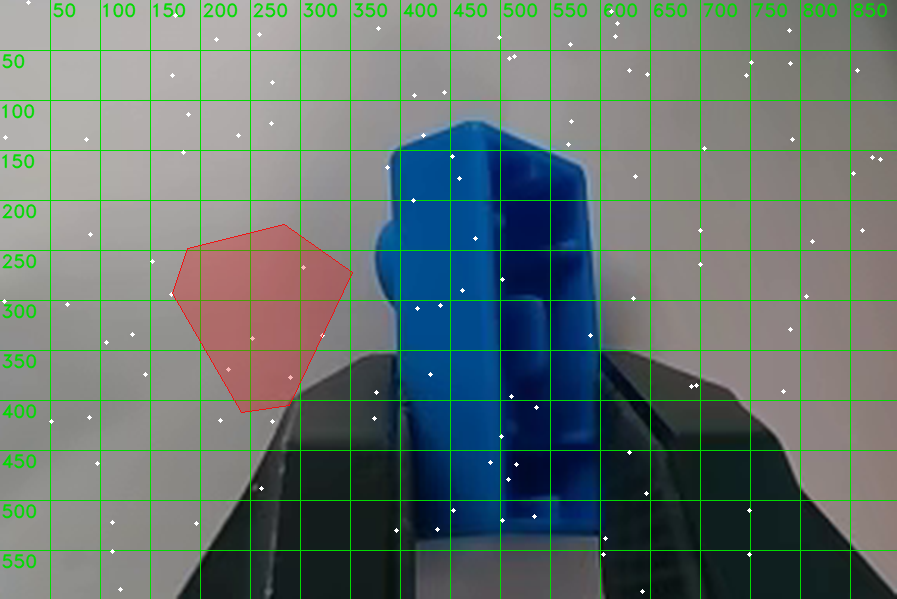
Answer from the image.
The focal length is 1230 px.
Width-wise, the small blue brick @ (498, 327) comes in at 16mm.
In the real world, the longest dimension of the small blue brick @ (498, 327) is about 31mm.
